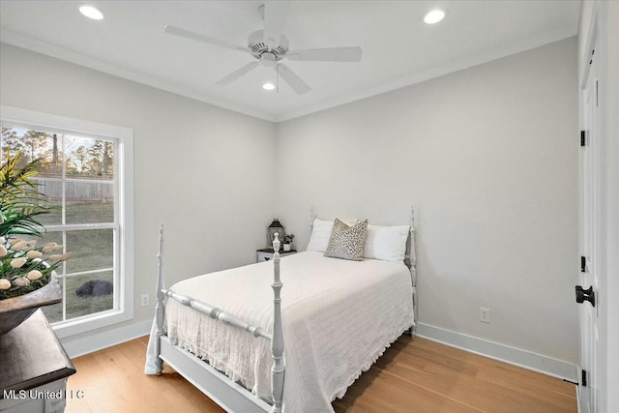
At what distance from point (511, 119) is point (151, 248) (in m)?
3.59

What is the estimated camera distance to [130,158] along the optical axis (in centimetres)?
287

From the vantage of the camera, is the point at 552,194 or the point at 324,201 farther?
the point at 324,201

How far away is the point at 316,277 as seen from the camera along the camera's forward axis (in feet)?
7.61

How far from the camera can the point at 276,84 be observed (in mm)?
3184

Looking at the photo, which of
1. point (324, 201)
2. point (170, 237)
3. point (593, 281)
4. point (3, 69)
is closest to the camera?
point (593, 281)

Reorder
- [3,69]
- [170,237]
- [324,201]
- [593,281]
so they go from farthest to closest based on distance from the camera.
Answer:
1. [324,201]
2. [170,237]
3. [3,69]
4. [593,281]

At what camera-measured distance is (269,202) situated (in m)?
4.30

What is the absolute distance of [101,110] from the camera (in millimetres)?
2709

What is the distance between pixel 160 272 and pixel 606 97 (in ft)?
8.50

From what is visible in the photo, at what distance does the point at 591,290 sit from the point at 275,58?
89.0 inches

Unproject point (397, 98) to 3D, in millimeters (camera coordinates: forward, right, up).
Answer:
(3121, 950, 1163)

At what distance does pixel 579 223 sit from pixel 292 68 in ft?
8.77

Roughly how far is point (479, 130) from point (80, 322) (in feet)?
13.0

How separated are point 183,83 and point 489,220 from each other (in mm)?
3341

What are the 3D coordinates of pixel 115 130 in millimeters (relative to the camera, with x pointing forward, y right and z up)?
(2777, -1853, 730)

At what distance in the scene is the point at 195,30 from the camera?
7.22ft

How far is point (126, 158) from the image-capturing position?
2852 mm

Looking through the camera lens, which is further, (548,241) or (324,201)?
(324,201)

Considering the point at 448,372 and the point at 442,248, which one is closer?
the point at 448,372

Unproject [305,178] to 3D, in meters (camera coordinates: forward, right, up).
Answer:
(3.98, -0.06, 0.38)

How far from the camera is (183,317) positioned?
6.70 feet

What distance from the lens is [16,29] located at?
220cm
